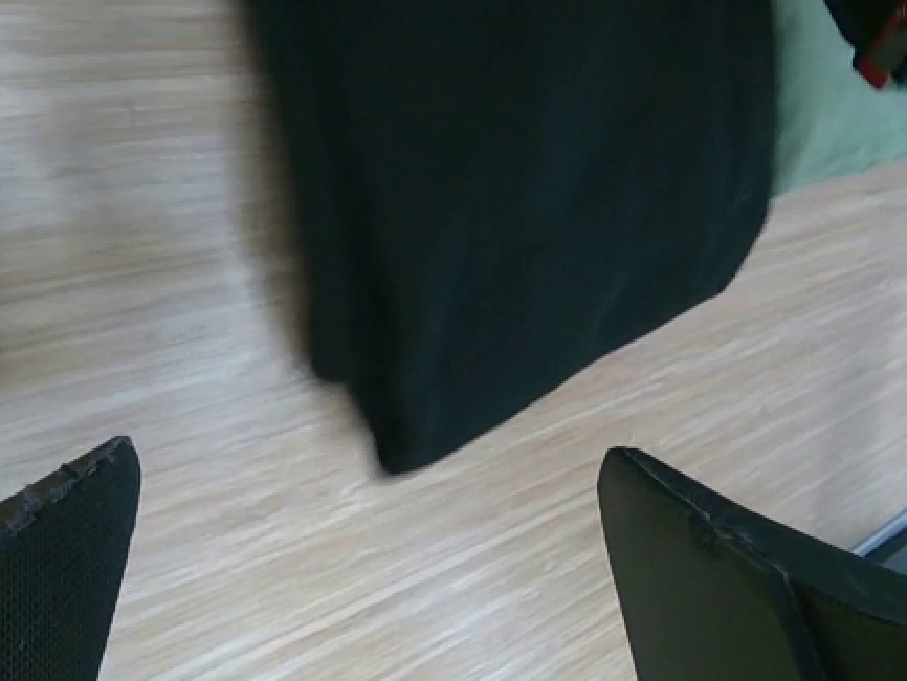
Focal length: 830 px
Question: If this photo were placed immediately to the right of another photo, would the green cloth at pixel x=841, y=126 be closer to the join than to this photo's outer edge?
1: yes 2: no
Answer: 2

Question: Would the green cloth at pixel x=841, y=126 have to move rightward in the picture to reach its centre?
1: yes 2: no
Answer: 2

